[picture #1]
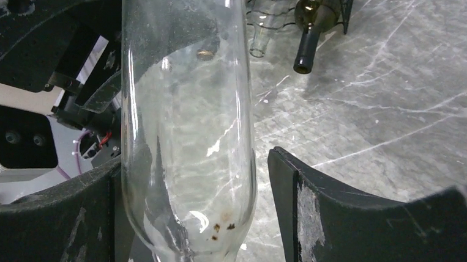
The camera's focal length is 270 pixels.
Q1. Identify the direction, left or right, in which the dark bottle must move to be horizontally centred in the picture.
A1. left

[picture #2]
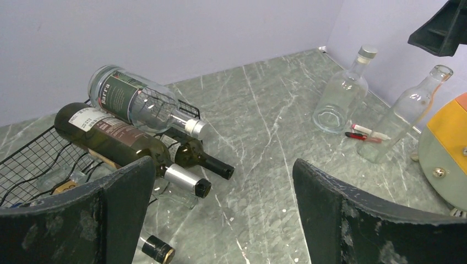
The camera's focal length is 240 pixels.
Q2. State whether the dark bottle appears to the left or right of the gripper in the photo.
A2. left

